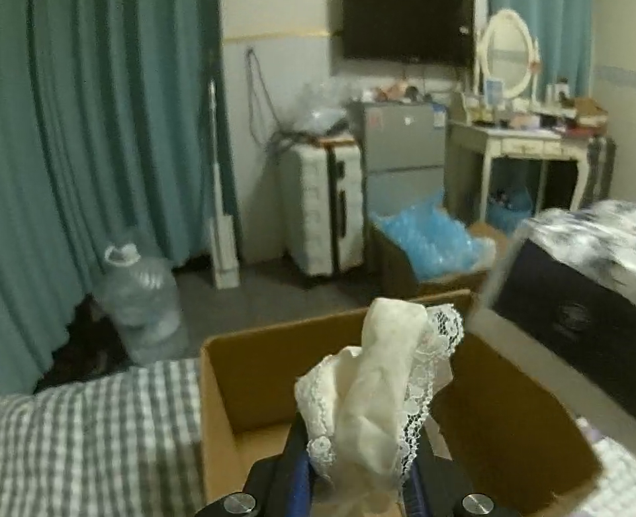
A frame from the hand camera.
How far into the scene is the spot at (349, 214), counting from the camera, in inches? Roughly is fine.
~67 in
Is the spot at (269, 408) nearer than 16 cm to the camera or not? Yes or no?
no
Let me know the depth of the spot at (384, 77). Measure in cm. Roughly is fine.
~185 cm
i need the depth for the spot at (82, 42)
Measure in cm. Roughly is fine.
~146 cm
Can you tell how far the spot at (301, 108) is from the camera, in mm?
~1727 mm
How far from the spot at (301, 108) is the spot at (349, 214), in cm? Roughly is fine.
~52 cm
